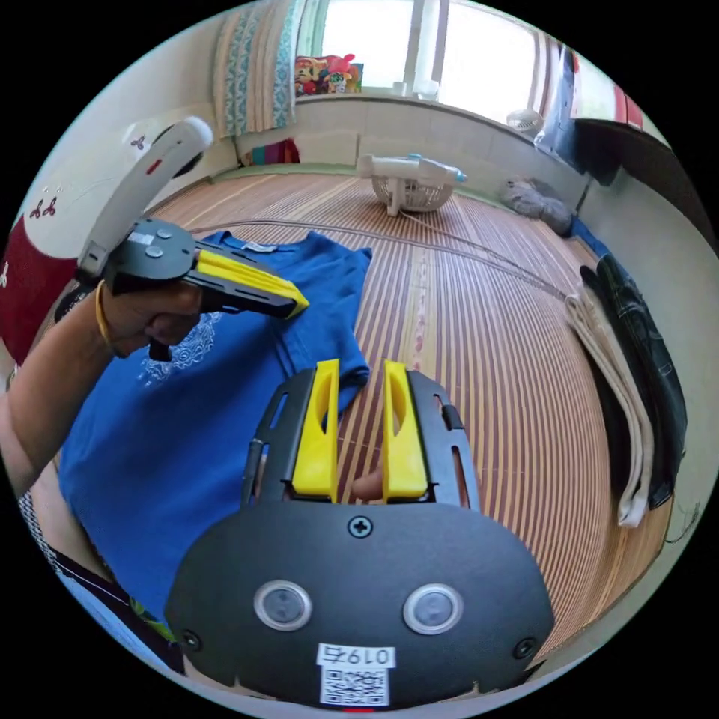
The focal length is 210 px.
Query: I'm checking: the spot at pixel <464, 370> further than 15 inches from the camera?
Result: No
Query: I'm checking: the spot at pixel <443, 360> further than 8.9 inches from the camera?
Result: Yes
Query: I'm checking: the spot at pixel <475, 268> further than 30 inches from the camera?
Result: No
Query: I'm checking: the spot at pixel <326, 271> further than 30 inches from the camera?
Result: No
